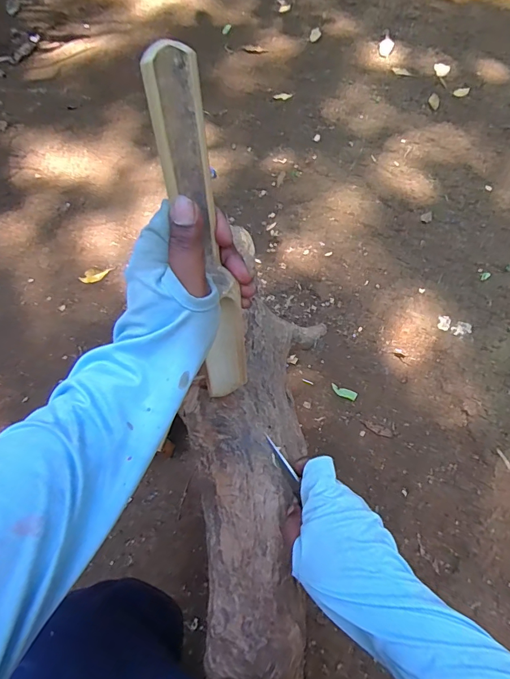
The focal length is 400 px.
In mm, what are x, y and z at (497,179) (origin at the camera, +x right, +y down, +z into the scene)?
(847, -557, 1404)

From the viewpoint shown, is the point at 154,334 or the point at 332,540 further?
the point at 332,540

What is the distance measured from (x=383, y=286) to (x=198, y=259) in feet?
3.369

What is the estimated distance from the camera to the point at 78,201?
137.6 centimetres

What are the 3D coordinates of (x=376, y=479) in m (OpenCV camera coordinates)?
(0.299, 0.344, 0.988)

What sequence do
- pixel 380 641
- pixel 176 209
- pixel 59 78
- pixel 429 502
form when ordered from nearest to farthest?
1. pixel 176 209
2. pixel 380 641
3. pixel 429 502
4. pixel 59 78

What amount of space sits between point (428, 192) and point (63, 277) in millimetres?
1208

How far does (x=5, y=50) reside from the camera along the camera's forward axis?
68.05 inches

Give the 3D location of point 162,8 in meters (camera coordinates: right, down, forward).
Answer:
(-0.436, -1.564, 1.898)

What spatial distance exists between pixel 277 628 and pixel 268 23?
2.231m

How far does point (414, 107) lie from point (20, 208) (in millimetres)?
1482

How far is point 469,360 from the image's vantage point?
1079 millimetres

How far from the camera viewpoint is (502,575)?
88.4cm

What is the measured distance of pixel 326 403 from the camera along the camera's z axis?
1.057m

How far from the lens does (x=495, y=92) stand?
1.606 m

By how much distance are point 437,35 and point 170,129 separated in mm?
2157

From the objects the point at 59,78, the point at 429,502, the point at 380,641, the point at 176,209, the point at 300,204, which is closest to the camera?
the point at 176,209

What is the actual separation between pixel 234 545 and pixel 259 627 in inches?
3.19

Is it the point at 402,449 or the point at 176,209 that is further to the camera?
the point at 402,449

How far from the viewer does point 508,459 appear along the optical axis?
3.197 ft

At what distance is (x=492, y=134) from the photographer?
4.986 ft

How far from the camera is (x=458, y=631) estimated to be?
29.8cm

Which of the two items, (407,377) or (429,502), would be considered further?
(407,377)
